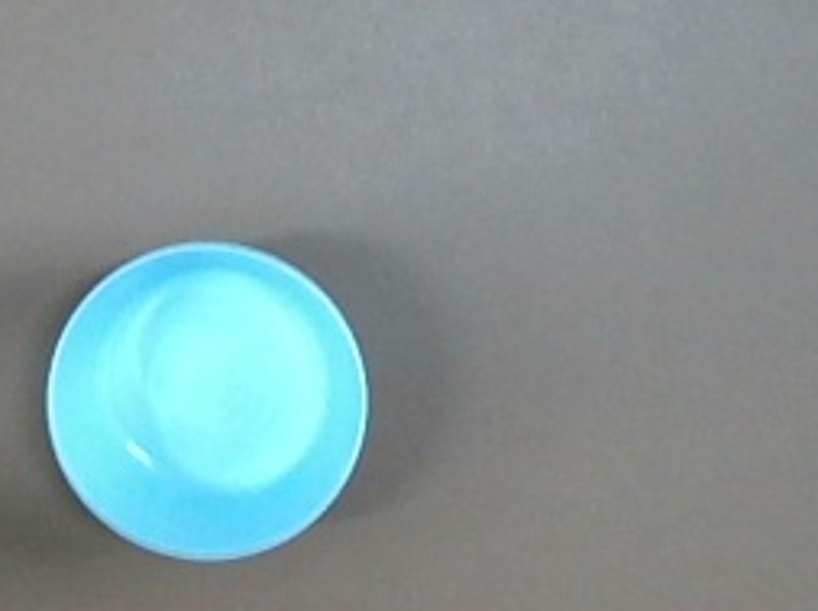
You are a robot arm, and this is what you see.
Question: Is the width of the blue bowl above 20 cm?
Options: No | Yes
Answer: No

